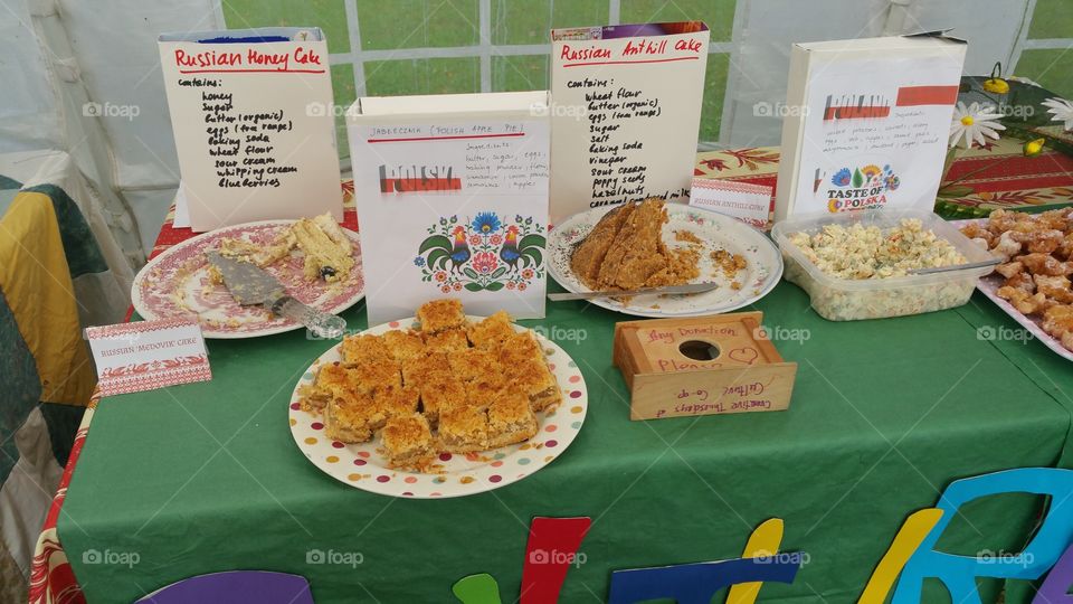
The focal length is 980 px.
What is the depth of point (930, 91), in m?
1.253
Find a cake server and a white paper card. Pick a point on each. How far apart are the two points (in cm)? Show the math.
Cake server: at (642, 291), depth ≈ 118.6 cm
White paper card: at (453, 201), depth ≈ 111.2 cm
Difference across the image ≈ 24.4 cm
Depth difference = 118.6 - 111.2 = 7.4 cm
Straight-line distance = √(difference across the image² + depth difference²) = √(24.4² + 7.4²) = 25.5 cm
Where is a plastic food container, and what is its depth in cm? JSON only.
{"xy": [879, 290], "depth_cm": 117.1}
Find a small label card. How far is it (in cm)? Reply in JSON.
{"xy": [148, 355], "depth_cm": 106.4}
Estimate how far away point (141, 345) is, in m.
1.058
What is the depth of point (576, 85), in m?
1.312
